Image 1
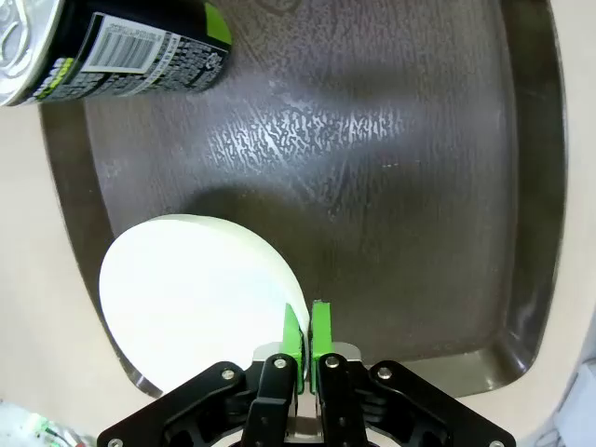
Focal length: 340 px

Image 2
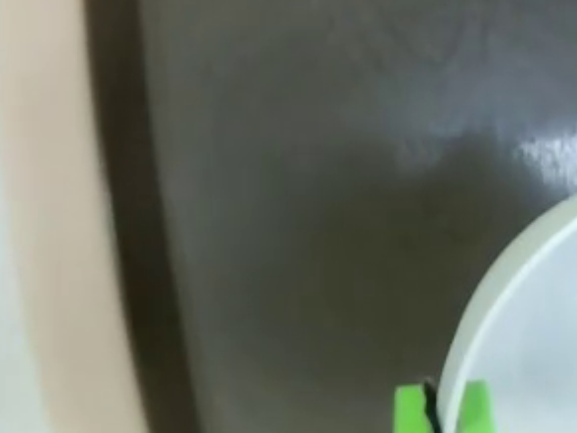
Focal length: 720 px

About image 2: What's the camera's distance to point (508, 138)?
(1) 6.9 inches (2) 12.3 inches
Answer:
2
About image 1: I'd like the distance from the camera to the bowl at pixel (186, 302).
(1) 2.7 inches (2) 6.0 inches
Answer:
2
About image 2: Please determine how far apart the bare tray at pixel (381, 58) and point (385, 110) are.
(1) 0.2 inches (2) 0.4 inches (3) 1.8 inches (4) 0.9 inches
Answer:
4
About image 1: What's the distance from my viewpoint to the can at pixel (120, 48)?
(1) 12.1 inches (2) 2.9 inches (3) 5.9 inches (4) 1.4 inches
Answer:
2
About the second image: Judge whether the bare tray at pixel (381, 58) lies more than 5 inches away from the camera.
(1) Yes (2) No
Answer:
1
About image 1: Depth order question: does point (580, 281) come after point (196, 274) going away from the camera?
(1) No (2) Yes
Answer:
2
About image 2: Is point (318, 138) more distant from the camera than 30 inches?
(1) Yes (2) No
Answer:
2
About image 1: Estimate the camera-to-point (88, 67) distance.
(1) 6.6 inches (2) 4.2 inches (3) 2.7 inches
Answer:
3
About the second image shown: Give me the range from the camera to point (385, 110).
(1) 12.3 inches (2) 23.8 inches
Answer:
1
